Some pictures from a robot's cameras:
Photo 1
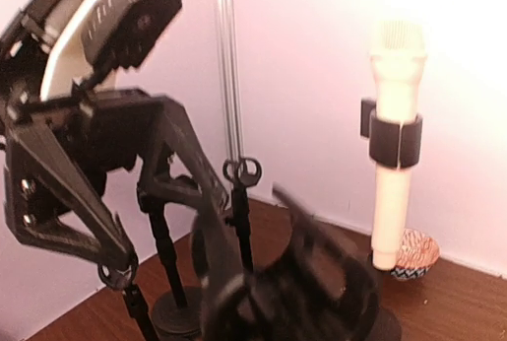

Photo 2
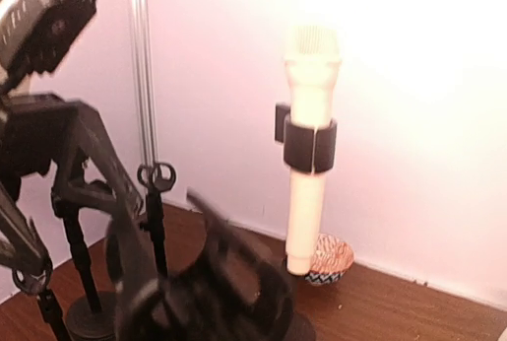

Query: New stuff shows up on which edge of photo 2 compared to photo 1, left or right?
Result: right
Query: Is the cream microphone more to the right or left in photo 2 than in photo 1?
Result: left
